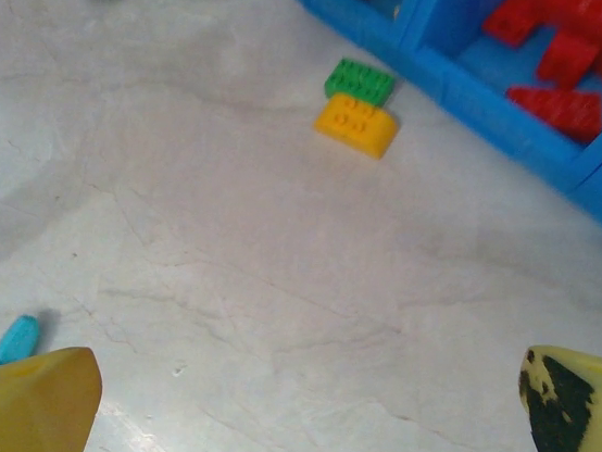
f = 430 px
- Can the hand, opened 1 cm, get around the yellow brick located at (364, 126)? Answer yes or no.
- no
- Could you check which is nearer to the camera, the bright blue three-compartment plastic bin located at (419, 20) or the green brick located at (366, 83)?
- Of the two, the bright blue three-compartment plastic bin located at (419, 20) and the green brick located at (366, 83), the one nearest the camera is the bright blue three-compartment plastic bin.
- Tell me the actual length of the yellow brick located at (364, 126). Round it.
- The true length of the yellow brick located at (364, 126), not its pixel size, is 6 cm.
